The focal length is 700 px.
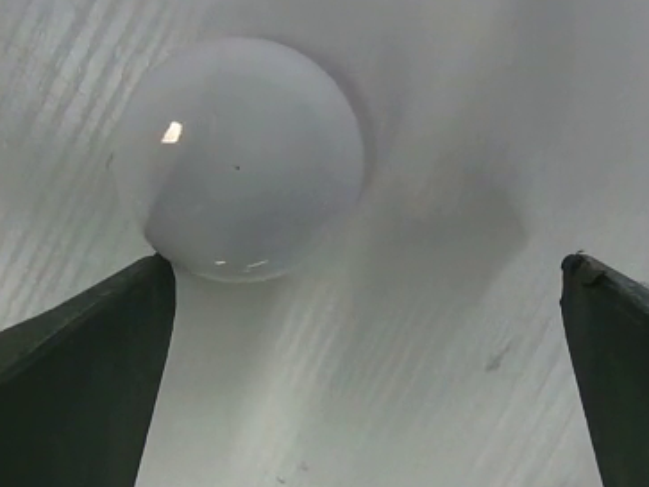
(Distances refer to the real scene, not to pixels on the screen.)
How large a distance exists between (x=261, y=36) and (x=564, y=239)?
0.083 metres

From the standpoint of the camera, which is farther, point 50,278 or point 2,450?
point 50,278

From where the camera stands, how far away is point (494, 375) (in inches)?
6.67

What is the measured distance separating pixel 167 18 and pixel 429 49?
0.056m

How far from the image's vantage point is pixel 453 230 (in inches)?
6.29

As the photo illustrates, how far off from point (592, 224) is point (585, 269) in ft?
0.107

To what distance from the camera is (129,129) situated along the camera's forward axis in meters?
0.151

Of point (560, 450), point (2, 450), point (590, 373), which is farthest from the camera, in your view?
point (560, 450)

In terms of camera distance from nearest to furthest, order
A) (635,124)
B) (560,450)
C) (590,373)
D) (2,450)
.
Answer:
(2,450), (590,373), (635,124), (560,450)

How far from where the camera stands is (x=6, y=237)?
0.512ft

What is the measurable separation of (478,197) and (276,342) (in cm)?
5.7

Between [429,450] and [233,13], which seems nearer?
[233,13]

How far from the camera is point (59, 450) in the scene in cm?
10.0

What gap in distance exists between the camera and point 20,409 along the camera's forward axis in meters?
0.089

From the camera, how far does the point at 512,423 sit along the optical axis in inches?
6.81

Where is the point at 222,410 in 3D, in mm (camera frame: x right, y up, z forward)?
(-23, -39, 169)

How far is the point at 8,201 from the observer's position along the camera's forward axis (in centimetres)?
15.4

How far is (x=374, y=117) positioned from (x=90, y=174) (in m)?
0.063

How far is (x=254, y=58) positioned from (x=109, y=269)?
0.186 feet

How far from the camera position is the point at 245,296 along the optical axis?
0.531 feet

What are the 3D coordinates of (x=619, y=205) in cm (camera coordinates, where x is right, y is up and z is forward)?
(7.0, 0.9, 16.0)

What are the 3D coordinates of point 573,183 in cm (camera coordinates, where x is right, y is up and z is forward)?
(5.8, 1.4, 15.8)

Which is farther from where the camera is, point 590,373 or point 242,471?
point 242,471
